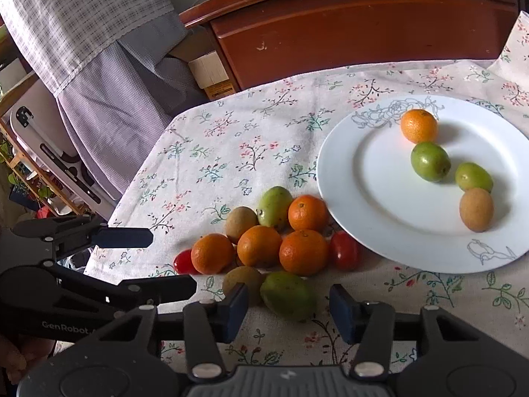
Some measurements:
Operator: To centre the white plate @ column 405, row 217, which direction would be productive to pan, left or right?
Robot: Right.
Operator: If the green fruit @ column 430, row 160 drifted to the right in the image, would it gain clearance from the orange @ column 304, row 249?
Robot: Yes.
